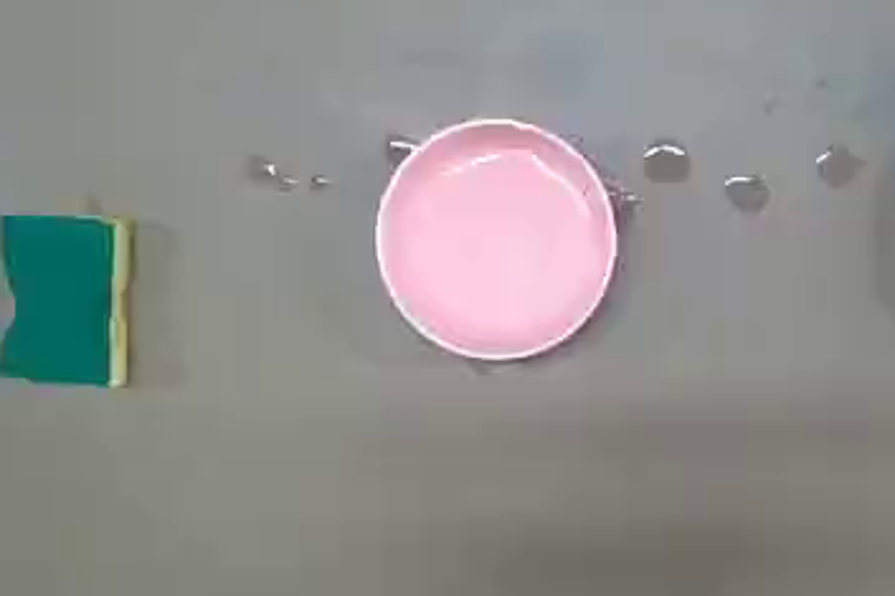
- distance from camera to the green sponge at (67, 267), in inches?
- about 23.5 inches
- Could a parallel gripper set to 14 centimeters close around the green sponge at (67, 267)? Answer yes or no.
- yes
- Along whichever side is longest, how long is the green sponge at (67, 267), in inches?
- about 4.0 inches
